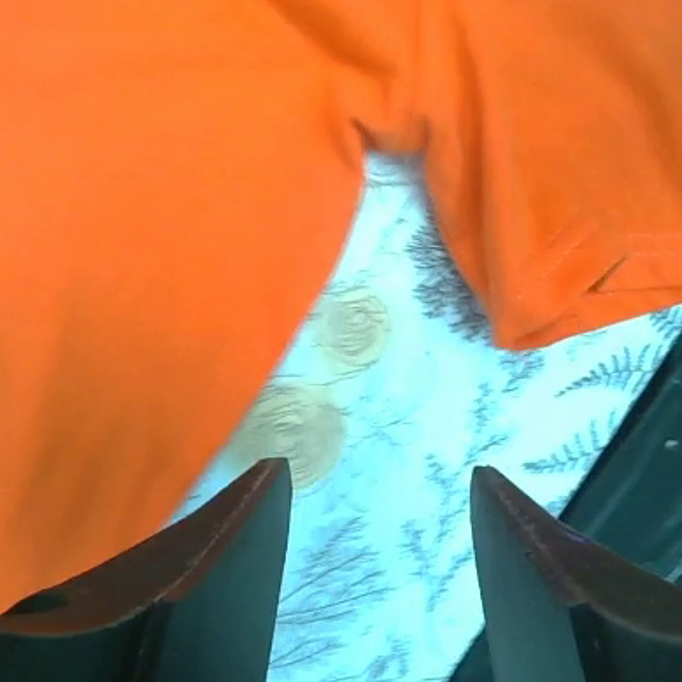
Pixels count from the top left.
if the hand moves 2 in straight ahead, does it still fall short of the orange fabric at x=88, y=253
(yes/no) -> Yes.
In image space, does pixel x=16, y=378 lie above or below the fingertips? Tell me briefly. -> In the image, pixel x=16, y=378 is above the fingertips.
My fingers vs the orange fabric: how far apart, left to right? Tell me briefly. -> Maybe 3 in to the left.
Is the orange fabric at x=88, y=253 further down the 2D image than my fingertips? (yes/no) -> No.
